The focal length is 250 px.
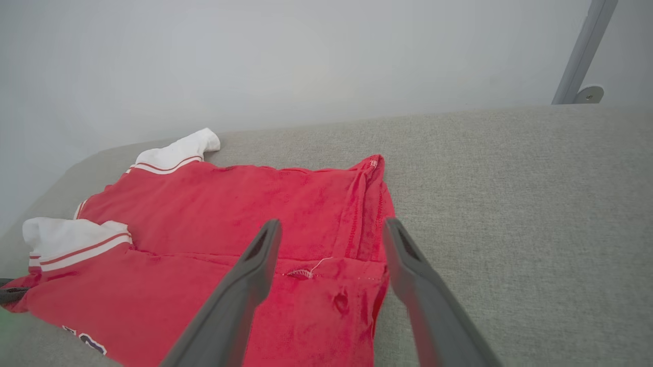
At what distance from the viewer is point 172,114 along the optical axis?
642 millimetres

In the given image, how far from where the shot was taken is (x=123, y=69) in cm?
55.8

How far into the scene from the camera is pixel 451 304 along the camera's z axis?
0.216ft

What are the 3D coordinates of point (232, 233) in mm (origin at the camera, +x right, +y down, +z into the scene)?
(-97, 54, 262)

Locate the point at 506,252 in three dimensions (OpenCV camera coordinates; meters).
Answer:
(0.138, 0.055, 0.191)

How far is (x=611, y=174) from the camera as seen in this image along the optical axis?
0.719 ft

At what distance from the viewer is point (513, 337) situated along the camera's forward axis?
6.20 inches

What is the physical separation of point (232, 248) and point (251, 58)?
0.39 m

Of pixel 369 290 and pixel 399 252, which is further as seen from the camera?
pixel 369 290

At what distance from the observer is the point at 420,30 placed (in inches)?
15.75

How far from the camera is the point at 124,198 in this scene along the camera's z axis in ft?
1.15

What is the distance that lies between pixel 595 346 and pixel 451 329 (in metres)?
0.17

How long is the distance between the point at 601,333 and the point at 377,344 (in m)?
0.14

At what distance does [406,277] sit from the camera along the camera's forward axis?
79 mm

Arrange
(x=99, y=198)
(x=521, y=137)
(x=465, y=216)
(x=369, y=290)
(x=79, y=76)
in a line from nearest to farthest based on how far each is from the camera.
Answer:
(x=369, y=290)
(x=465, y=216)
(x=521, y=137)
(x=99, y=198)
(x=79, y=76)

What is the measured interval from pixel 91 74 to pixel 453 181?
807mm

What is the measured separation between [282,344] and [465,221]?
0.573 feet

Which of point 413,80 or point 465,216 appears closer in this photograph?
point 465,216

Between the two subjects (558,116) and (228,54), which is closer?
(558,116)

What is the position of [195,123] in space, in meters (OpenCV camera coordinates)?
(-0.338, -0.150, 0.650)

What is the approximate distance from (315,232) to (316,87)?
0.36 m

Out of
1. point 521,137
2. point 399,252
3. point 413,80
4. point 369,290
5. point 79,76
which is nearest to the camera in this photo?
point 399,252

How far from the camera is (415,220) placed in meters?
0.23
